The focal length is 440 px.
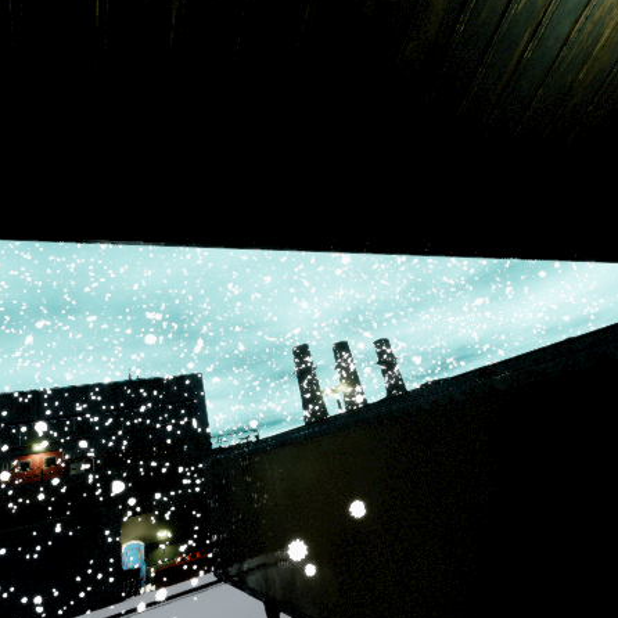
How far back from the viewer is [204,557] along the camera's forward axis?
27.7 meters

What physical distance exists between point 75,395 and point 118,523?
521 inches

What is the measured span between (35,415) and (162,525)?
1277cm

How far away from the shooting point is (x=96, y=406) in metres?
36.2

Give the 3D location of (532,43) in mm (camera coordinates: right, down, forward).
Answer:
(2241, -2657, 4269)

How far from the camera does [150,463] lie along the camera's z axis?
33.3 meters

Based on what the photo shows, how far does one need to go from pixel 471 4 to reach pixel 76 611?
3128cm

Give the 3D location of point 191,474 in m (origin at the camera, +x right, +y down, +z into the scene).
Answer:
(-9.52, 13.47, 37.10)

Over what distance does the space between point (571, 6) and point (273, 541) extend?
873 centimetres

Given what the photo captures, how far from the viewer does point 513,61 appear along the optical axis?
433 centimetres

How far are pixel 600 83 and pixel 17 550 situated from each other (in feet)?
103

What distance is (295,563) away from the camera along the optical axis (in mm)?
7326

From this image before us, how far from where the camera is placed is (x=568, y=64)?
460cm

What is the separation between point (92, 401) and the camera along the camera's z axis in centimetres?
3621

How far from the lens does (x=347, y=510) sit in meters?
5.90

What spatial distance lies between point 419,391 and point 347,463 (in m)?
1.80

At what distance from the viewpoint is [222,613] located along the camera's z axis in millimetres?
16448

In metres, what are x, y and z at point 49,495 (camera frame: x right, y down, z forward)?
(-18.45, 13.20, 32.67)
